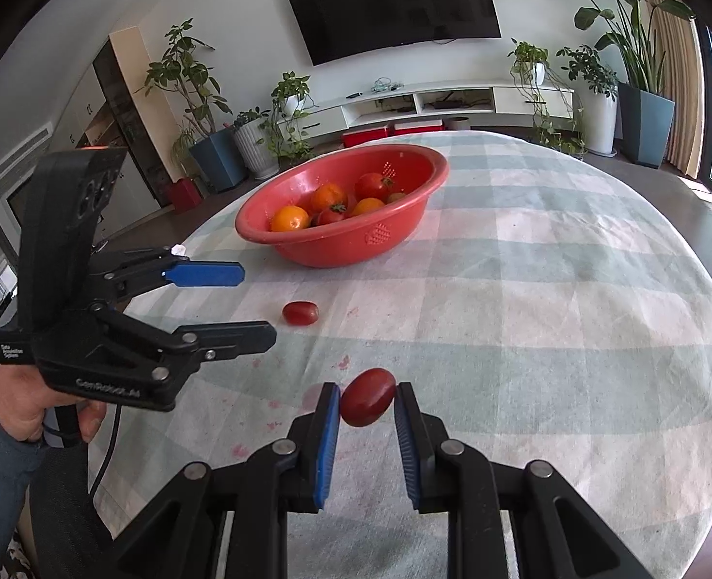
How far apart are the surface at <505, 333> and the surface at <475, 255> in real space, point to point (centimetres)? Format: JSON Answer: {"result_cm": 7.8}
How much further from the camera does the surface at <192, 240> appear to be than the surface at <505, 333> (centimetres)? Format: JSON Answer: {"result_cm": 25.8}
Camera-to-surface at <513, 339> range (centimetres)? Format: JSON Answer: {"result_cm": 15.7}
what's the real distance the surface at <434, 350> to the surface at <513, 339>
Report lengths in centimetres. Format: JSON Answer: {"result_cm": 4.9}
